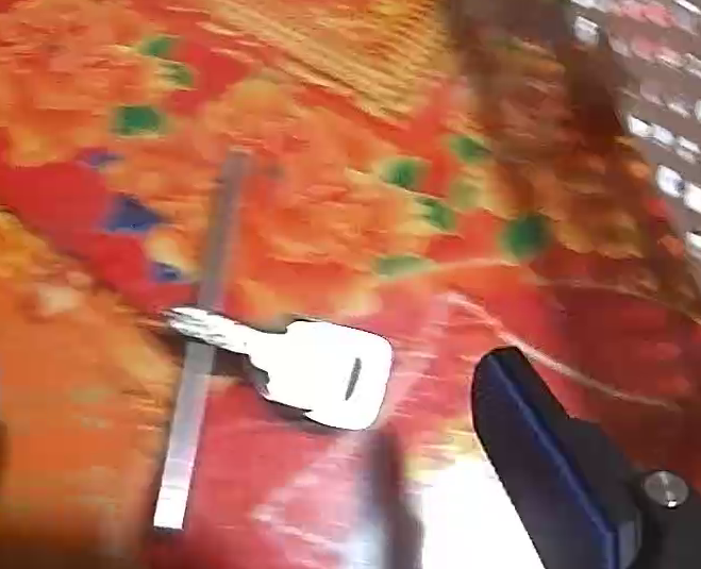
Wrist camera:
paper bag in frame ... No
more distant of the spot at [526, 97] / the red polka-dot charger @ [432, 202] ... Not found
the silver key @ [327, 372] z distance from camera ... 16.2 centimetres
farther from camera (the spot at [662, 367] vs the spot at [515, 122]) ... The spot at [515, 122]
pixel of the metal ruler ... [186, 438]
